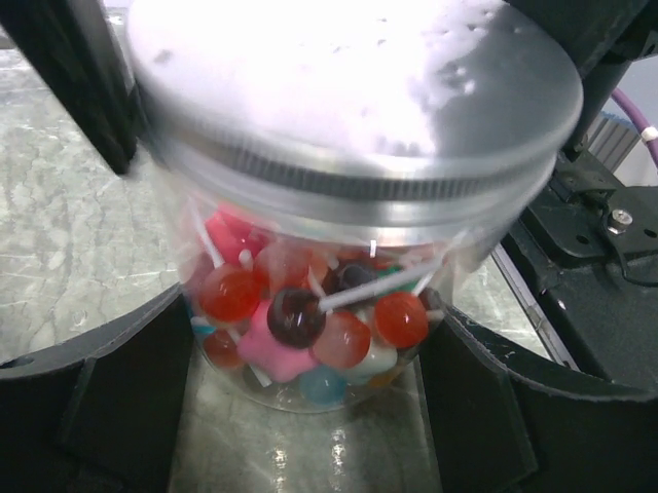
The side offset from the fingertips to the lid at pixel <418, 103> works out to 21 millimetres right.
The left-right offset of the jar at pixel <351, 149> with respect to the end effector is 10 millimetres right.
